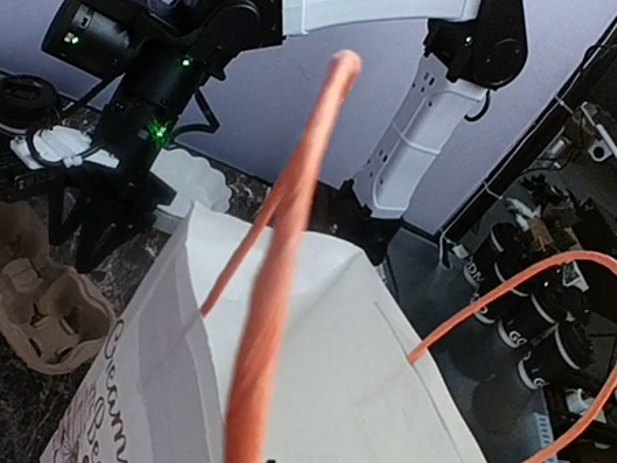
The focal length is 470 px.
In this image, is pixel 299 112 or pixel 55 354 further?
pixel 299 112

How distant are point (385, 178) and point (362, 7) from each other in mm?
219

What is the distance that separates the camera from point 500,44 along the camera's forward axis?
1.225 feet

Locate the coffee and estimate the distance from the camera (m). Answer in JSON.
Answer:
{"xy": [23, 115], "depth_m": 0.413}

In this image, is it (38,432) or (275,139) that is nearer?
(38,432)

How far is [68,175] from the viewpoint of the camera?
30.9cm

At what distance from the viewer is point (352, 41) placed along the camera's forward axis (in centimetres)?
66.4

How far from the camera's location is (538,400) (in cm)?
72.0

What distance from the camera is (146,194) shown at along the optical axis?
0.348 meters

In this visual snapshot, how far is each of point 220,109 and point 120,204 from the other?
44.2 cm

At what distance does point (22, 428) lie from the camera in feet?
1.054

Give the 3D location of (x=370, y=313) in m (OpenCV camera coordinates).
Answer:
(0.035, 0.046, 0.259)

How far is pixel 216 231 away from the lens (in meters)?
0.203

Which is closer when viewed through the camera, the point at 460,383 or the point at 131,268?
the point at 131,268

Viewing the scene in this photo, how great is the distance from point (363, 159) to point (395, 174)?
0.301 m

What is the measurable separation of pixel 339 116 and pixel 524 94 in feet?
1.044

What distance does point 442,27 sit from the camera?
1.288 feet

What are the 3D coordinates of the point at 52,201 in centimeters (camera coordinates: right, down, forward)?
(-20.7, -2.5, 34.1)
